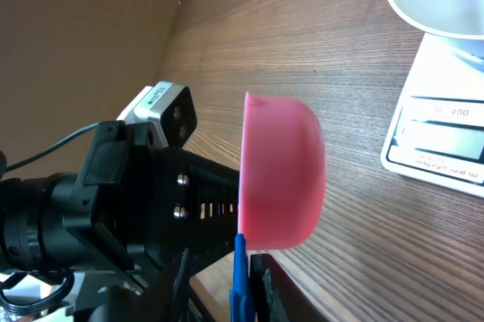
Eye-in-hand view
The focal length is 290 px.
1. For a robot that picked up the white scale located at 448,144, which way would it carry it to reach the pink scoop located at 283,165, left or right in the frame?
left
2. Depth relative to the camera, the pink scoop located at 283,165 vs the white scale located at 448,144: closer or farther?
closer
